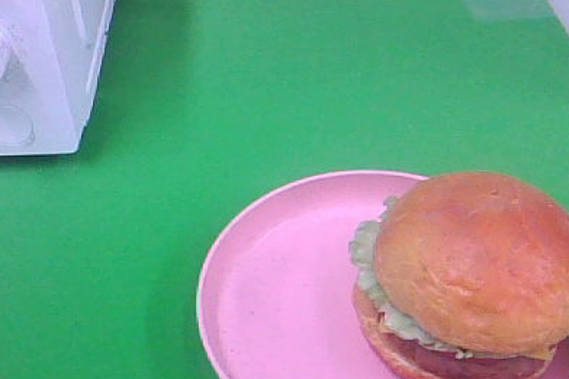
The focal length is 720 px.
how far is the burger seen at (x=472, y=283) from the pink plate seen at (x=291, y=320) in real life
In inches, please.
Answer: 4.8
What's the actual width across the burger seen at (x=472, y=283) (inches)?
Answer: 4.6
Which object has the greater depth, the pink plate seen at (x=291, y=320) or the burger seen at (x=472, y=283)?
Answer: pink plate
